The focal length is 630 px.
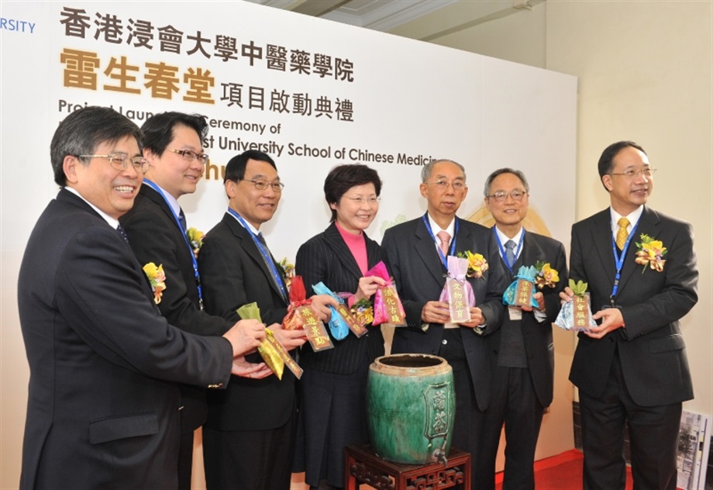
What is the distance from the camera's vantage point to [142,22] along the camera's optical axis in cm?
270

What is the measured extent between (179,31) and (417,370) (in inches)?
71.6

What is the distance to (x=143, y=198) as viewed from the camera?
6.46 ft

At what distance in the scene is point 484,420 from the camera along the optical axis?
9.65 feet

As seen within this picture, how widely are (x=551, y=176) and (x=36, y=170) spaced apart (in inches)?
124

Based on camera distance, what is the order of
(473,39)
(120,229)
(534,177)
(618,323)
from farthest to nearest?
1. (473,39)
2. (534,177)
3. (618,323)
4. (120,229)

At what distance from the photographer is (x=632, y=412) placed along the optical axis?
2.83 m

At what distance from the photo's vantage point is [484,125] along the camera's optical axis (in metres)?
3.96

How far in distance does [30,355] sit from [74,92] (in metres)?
1.39

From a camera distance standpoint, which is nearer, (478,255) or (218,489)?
(218,489)

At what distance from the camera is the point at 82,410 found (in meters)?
1.52

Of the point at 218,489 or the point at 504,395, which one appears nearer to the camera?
the point at 218,489

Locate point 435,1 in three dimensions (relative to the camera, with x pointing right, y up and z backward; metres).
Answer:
(0.70, 2.15, -5.56)

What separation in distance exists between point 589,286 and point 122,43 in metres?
2.35

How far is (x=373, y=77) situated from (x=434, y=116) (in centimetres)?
49

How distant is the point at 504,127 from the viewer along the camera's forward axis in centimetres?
405

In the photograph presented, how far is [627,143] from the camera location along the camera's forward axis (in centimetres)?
296

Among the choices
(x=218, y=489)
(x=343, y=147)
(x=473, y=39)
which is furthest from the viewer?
(x=473, y=39)

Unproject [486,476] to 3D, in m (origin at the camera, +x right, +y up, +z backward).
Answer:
(0.61, -1.09, -2.96)

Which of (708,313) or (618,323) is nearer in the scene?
(618,323)

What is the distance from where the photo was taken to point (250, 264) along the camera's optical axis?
224cm

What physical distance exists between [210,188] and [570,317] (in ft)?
5.61

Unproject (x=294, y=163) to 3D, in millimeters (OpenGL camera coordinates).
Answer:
(-312, 409, -3145)
